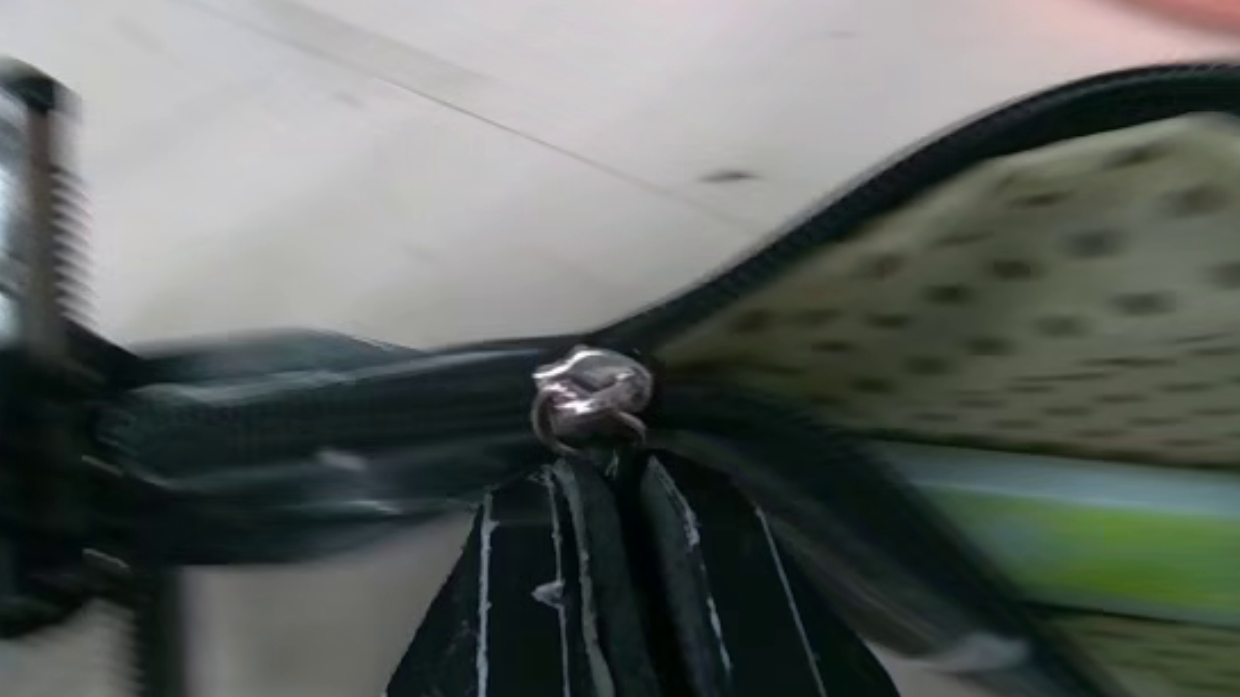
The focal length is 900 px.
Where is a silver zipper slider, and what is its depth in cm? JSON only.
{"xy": [593, 392], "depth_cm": 9.3}
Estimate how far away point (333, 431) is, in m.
0.102
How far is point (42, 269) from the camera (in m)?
0.131
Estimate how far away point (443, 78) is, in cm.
32.8
